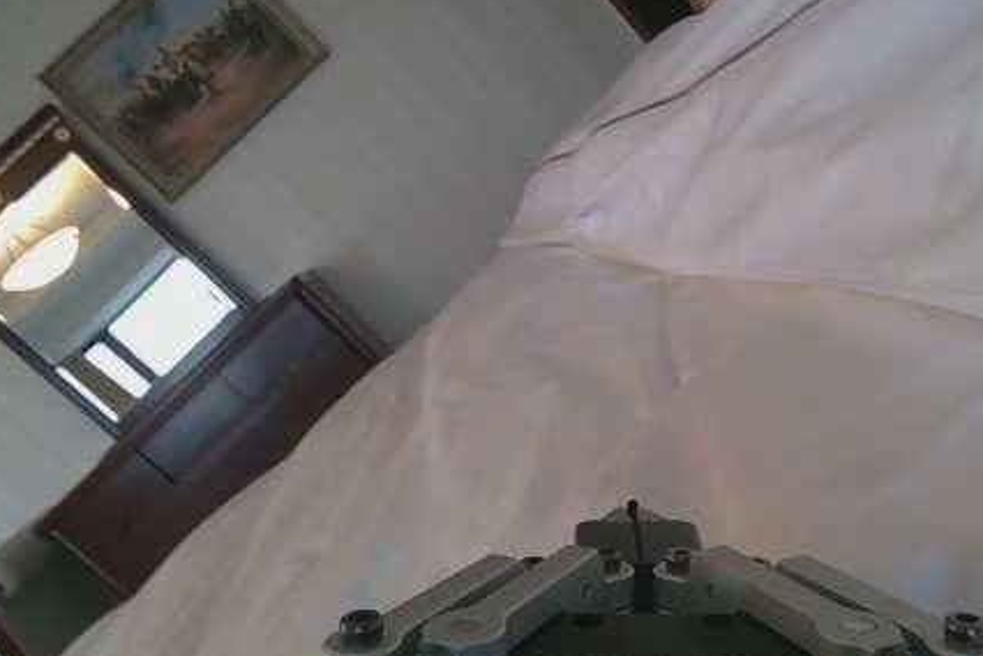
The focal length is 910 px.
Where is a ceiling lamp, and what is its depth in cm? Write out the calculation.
Position in the image: (47, 262)
Edge pixels: (5, 290), (79, 235)
Span in pixels = sqrt((79 - 5)**2 + (290 - 235)**2) = 92 px
Real span ~ 31.2 cm
Distance from the camera = focal length * real span / span in pixels = 910 * 31.2 / 92 = 308.6 cm
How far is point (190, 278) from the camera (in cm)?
323.3
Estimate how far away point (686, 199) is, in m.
0.578
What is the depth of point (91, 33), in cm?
309.6
